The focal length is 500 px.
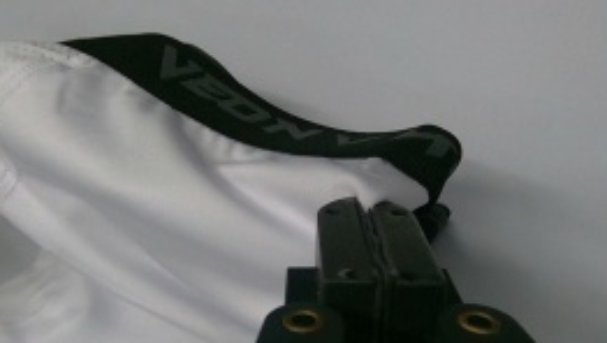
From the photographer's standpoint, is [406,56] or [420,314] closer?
[420,314]

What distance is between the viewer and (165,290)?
14.8 centimetres

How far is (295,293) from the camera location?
86mm

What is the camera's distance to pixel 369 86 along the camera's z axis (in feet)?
0.745

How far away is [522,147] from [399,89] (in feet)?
0.199

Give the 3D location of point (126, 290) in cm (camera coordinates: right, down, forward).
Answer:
(-5.5, 3.7, 15.5)

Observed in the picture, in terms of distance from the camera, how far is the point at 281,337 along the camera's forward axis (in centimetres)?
6.8

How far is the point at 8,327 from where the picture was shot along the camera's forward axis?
8.37 inches

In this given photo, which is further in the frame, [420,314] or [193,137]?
[193,137]

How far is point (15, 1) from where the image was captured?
0.469 meters

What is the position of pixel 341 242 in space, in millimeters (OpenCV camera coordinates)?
(7, 13, 90)

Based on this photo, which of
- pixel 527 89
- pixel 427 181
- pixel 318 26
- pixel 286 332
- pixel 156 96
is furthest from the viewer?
pixel 318 26

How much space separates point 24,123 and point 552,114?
0.179 m

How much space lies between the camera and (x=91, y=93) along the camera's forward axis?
162 mm

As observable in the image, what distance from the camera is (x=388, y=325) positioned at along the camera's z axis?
7.6 centimetres

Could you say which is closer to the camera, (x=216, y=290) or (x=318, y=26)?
(x=216, y=290)

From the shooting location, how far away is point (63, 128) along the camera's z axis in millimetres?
152

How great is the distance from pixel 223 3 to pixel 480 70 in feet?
0.589

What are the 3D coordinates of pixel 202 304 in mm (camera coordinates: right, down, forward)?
(-29, 39, 144)

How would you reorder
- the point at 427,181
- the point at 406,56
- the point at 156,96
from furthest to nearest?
the point at 406,56 → the point at 156,96 → the point at 427,181

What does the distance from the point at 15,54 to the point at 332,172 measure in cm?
11.3

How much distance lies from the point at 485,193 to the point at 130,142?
0.387ft
